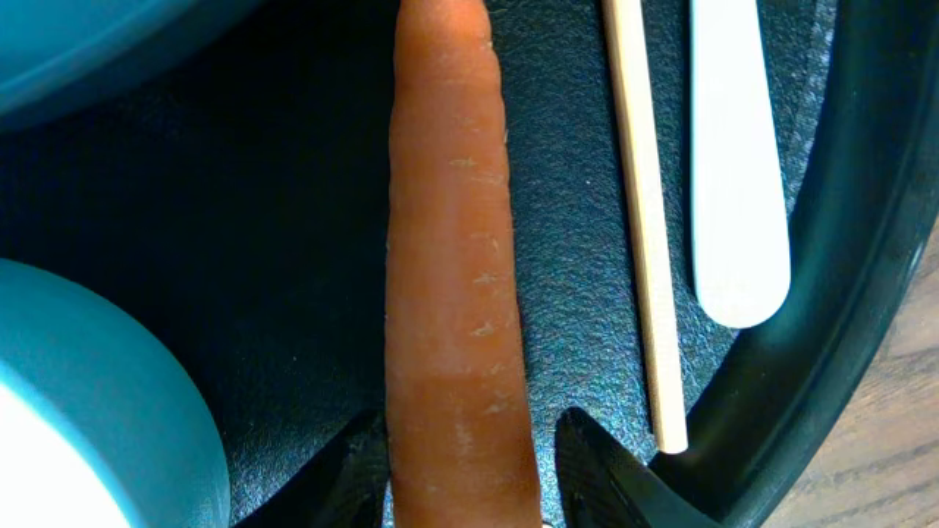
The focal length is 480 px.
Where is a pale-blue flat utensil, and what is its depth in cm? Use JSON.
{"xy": [737, 176], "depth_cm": 10.3}
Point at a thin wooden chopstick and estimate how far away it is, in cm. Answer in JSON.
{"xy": [646, 220], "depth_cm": 10.3}
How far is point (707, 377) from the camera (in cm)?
11.5
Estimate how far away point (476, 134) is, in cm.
8.2
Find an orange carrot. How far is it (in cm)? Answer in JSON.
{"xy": [448, 264], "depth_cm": 7.7}
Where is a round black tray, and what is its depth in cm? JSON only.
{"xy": [822, 368], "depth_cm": 10.5}
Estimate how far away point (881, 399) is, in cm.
12.9
